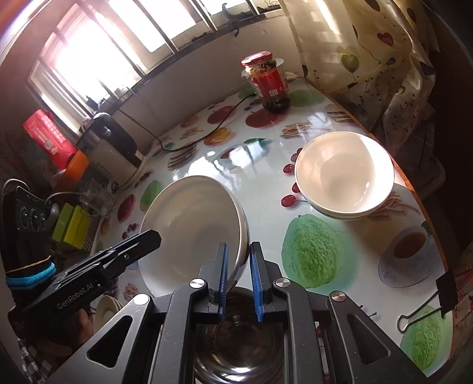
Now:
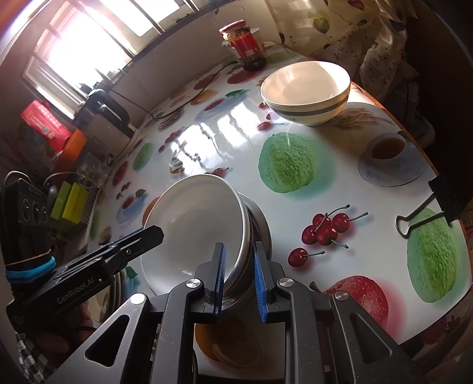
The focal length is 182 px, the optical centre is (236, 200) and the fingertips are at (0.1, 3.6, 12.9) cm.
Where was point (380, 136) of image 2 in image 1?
[405, 231]
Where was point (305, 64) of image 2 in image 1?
[344, 135]
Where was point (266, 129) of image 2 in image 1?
[291, 206]
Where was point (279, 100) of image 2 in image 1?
[314, 187]
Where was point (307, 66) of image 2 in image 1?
[346, 137]
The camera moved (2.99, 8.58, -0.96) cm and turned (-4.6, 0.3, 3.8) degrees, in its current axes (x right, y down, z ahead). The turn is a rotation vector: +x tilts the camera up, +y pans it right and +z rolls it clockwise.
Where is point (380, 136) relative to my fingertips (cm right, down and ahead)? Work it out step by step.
In image 1: (405, 231)
Lens distortion: too large to triangulate
Depth by eye: about 15.4 cm
Right of the camera: about 17.0 cm
Down from the camera: about -7.5 cm
Offset = (right, down, depth) - fingertips = (17.0, -7.5, 15.4) - (0.1, 3.6, 12.9) = (16.9, -11.1, 2.5) cm
Between the fingers? no
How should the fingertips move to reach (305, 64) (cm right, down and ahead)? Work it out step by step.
In image 1: (344, 135)
Lens distortion: too large to triangulate
Depth by eye: about 18.5 cm
Right of the camera: about 9.5 cm
Down from the camera: about -18.7 cm
Offset = (right, down, depth) - fingertips = (9.5, -18.7, 18.5) - (0.1, 3.6, 12.9) = (9.4, -22.3, 5.6) cm
Between the fingers? no
